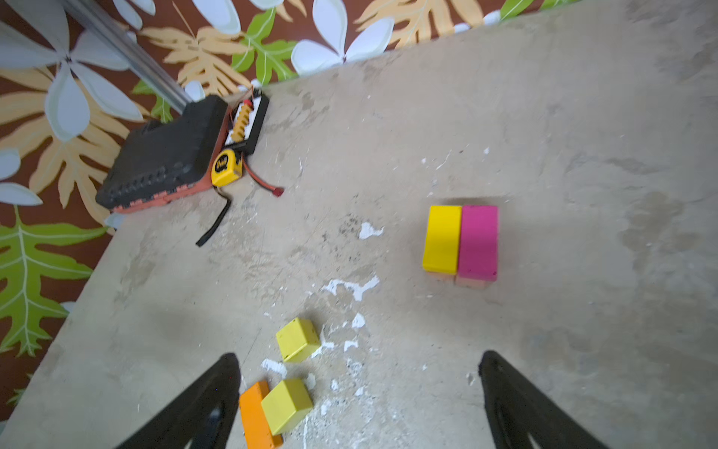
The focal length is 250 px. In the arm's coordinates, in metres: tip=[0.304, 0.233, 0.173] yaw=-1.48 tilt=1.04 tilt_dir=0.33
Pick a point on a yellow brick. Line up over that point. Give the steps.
Yellow brick: at (445, 216)
Where the gripper would land: (422, 374)
Error right in the picture ≈ 0.043 m
Error up in the picture ≈ 0.120 m
Picture right, in the arm's axes = (cos(yaw), sin(yaw)) = (cos(-1.48), sin(-1.48)) = (0.091, -0.996)
Picture up, in the arm's axes = (-sin(yaw), cos(yaw)) = (0.996, 0.091)
Move = error right × picture right + error up × picture up = 0.043 × (0.091, -0.996) + 0.120 × (0.996, 0.091) = (0.123, -0.032) m
New position = tip + move = (0.304, 0.233) + (0.123, -0.032) = (0.427, 0.201) m
Length of the move = √(0.123² + (-0.032)²) = 0.127 m
Lined up already (within 0.02 m)? 0.127 ≥ 0.02, so no
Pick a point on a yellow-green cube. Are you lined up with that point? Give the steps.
Yellow-green cube: at (288, 404)
Where the gripper would land: (422, 374)
Error right in the picture ≈ -0.118 m
Error up in the picture ≈ -0.021 m
Picture right, in the arm's axes = (cos(yaw), sin(yaw)) = (cos(-1.48), sin(-1.48)) = (0.091, -0.996)
Picture up, in the arm's axes = (-sin(yaw), cos(yaw)) = (0.996, 0.091)
Move = error right × picture right + error up × picture up = -0.118 × (0.091, -0.996) + (-0.021) × (0.996, 0.091) = (-0.032, 0.116) m
New position = tip + move = (0.304, 0.233) + (-0.032, 0.116) = (0.272, 0.349) m
Length of the move = √((-0.032)² + 0.116²) = 0.120 m
Lined up (within 0.02 m)? 0.120 ≥ 0.02, so no
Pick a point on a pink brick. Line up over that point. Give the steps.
Pink brick: at (479, 217)
Where the gripper would land: (422, 374)
Error right in the picture ≈ 0.071 m
Error up in the picture ≈ 0.112 m
Picture right, in the arm's axes = (cos(yaw), sin(yaw)) = (cos(-1.48), sin(-1.48)) = (0.091, -0.996)
Picture up, in the arm's axes = (-sin(yaw), cos(yaw)) = (0.996, 0.091)
Move = error right × picture right + error up × picture up = 0.071 × (0.091, -0.996) + 0.112 × (0.996, 0.091) = (0.118, -0.061) m
New position = tip + move = (0.304, 0.233) + (0.118, -0.061) = (0.422, 0.172) m
Length of the move = √(0.118² + (-0.061)²) = 0.133 m
Lined up already (within 0.02 m)? 0.133 ≥ 0.02, so no
